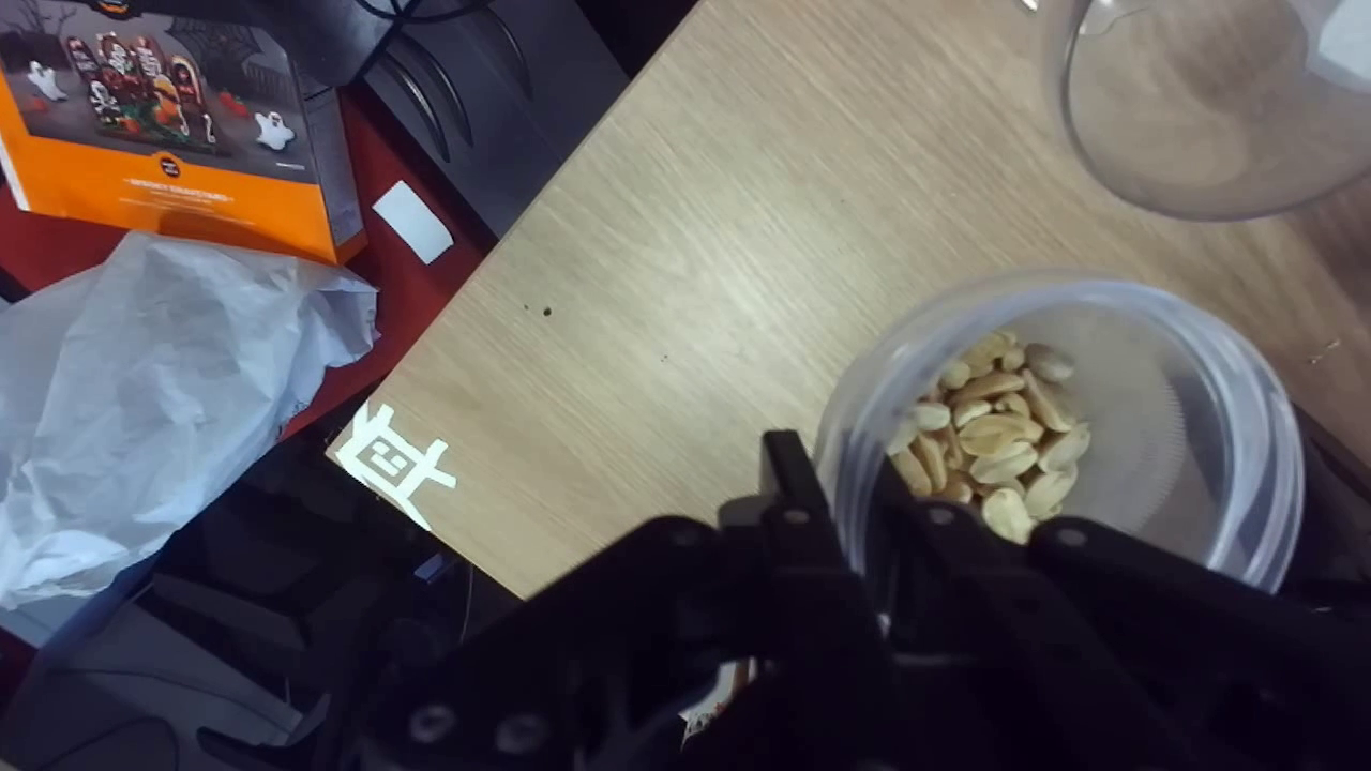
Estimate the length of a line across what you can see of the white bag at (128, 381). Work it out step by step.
True span ≈ 25.7 cm
Edge pixels: (47, 289), (224, 489)
Apparent span = √((224 - 47)² + (489 - 289)²) = 267 px
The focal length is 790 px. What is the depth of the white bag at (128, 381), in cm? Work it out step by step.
Depth = focal length · true span / apparent span = 790 · 25.7 / 267 = 76.0 cm
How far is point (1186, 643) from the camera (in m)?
0.105
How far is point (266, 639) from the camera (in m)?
1.373
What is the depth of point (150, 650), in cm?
237.8
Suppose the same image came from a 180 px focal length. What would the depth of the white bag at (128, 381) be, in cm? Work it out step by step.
Depth = focal length · true span / apparent span = 180 · 25.7 / 267 = 17.3 cm
